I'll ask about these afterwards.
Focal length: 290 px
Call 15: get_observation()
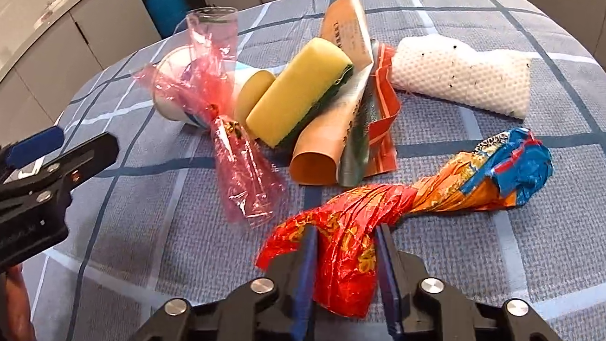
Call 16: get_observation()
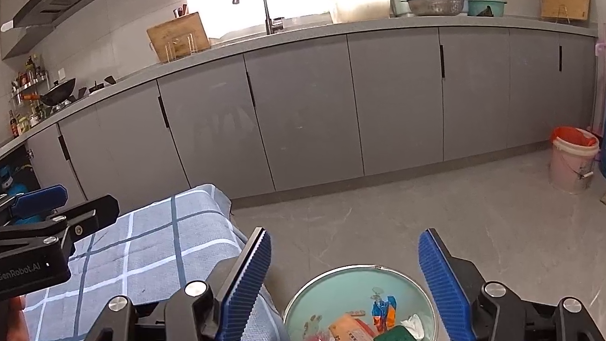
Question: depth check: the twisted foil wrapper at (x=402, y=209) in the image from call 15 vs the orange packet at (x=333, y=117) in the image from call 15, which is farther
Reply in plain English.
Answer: The orange packet is farther.

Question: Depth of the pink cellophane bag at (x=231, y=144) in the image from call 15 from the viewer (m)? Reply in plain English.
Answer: The depth is 0.146 metres.

